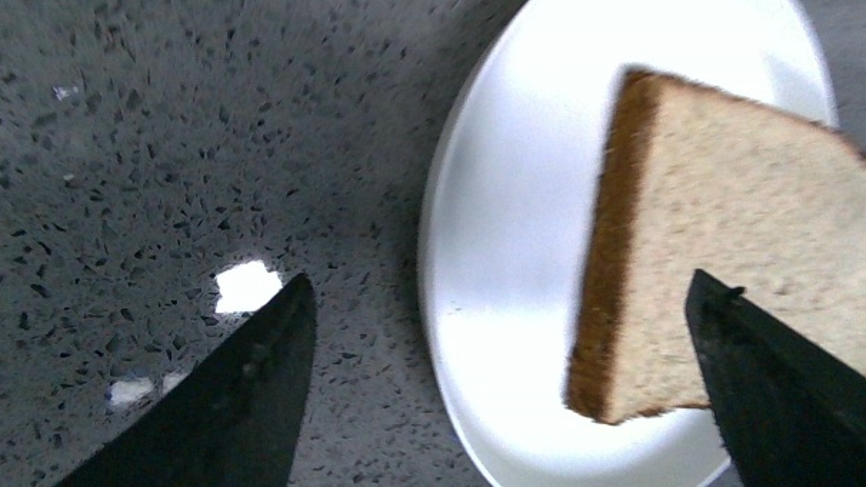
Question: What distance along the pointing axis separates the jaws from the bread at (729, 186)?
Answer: 7.3 cm.

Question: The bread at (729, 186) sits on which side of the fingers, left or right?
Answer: Right.

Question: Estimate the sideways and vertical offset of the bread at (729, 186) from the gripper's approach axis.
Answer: Right 7.9 cm / down 2.0 cm.

